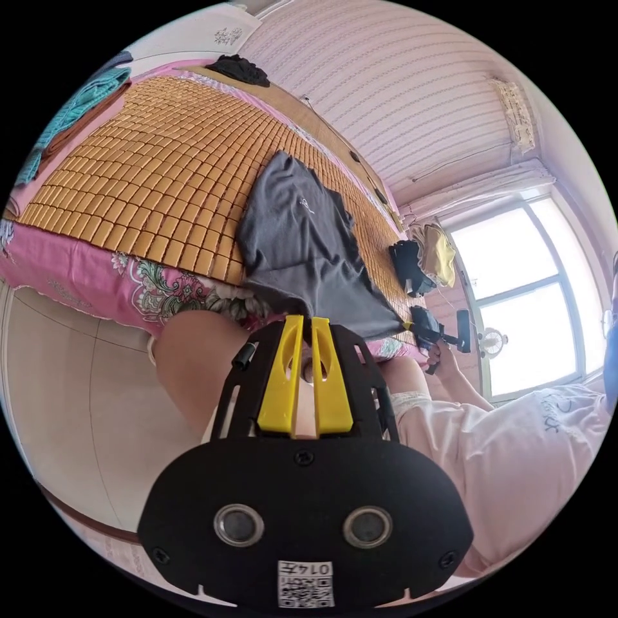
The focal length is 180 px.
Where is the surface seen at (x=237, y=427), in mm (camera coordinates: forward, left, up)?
(56, 28, -42)

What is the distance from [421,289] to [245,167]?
98.3 centimetres

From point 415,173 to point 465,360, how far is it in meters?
2.287

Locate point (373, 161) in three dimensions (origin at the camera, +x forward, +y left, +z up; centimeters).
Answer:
(162.0, -72.5, 182.9)

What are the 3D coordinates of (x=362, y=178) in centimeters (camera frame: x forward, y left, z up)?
(108.6, -36.4, 100.6)

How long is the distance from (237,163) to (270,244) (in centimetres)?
24.5

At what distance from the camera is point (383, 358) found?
0.696 metres

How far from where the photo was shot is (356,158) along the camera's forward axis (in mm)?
1175

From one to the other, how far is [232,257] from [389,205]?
169.7 cm

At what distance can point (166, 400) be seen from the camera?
20.46 inches

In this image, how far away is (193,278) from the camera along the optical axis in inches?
9.25

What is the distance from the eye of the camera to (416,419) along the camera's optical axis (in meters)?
0.310

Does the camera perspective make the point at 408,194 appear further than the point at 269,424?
Yes

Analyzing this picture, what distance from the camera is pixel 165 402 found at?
51.4 centimetres

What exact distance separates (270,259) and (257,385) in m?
0.306

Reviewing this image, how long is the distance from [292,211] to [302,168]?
280 millimetres

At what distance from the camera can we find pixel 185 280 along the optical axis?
0.228 m

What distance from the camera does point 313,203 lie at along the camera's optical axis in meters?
0.510

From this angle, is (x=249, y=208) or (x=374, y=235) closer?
(x=249, y=208)

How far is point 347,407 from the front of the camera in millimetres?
66

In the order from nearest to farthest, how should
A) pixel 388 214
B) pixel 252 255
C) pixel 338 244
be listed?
pixel 252 255 → pixel 338 244 → pixel 388 214

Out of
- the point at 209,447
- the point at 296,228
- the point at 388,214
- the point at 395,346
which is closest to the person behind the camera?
the point at 209,447
